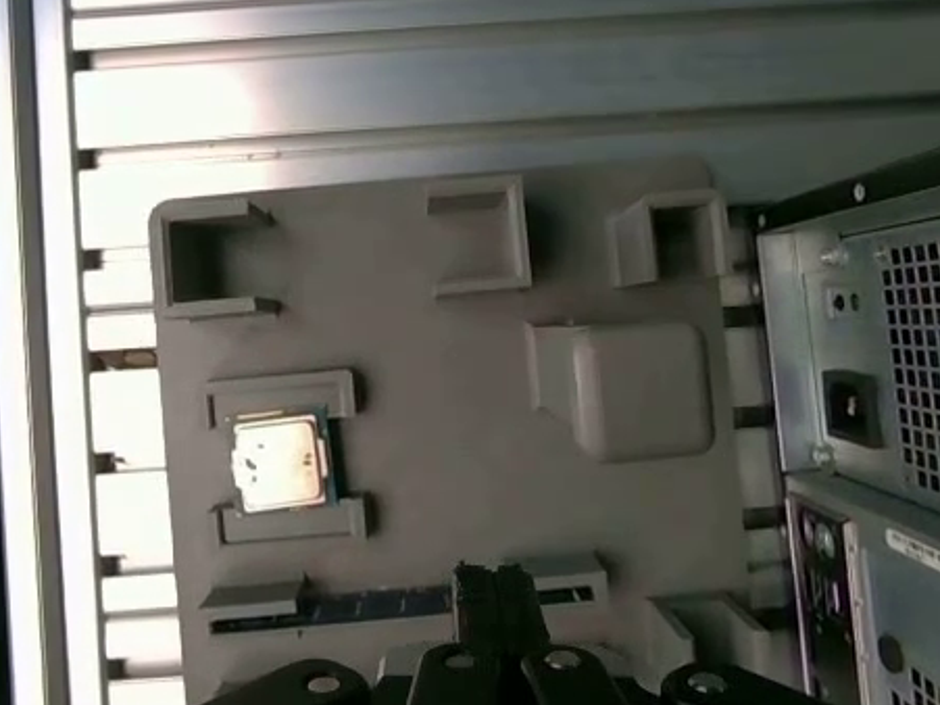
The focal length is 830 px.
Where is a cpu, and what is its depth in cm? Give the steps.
Position in the image: (278, 464)
Edge pixels: (231, 467), (328, 455)
Size in pixels = √((328 − 231)² + (467 − 455)²) = 98 px
Actual size ≈ 3.6 cm
Depth = focal length × actual size / size in pixels = 830 × 3.6 / 98 = 30.5 cm
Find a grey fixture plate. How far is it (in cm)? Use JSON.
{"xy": [461, 378], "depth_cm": 31.5}
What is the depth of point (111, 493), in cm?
31.9
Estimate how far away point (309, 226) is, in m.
0.316
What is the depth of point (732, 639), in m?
0.292
